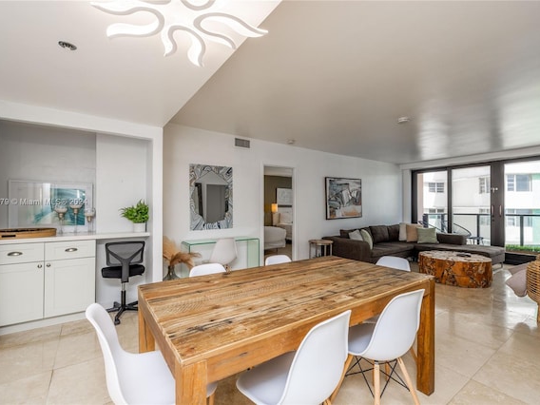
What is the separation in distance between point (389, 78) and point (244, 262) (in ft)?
11.2

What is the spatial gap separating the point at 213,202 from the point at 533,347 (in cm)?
403

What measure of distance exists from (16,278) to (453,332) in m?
4.52

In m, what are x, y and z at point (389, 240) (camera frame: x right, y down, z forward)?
(2.94, 0.92, 6.46)

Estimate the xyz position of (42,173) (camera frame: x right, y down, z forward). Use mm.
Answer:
(-2751, -351, 3175)

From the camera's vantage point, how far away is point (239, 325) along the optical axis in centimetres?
111

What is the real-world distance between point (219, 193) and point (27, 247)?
7.86 feet

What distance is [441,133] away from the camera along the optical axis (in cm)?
428

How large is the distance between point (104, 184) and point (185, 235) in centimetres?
128

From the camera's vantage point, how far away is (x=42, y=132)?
3183mm

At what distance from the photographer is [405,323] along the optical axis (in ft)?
4.83

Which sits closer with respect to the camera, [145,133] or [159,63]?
[159,63]

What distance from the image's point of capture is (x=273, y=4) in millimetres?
1305

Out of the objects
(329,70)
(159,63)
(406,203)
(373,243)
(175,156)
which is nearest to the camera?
(159,63)

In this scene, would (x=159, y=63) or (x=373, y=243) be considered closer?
(x=159, y=63)

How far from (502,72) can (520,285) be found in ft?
8.60

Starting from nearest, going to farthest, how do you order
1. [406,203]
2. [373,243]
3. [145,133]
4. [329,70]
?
1. [329,70]
2. [145,133]
3. [373,243]
4. [406,203]

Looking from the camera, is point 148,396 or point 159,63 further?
point 159,63

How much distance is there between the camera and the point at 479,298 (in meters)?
3.69

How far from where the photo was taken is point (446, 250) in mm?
5342

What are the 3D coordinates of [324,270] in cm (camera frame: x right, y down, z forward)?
(43, 54, 208)

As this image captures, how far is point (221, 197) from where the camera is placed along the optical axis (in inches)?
171

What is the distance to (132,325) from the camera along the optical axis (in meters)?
2.89
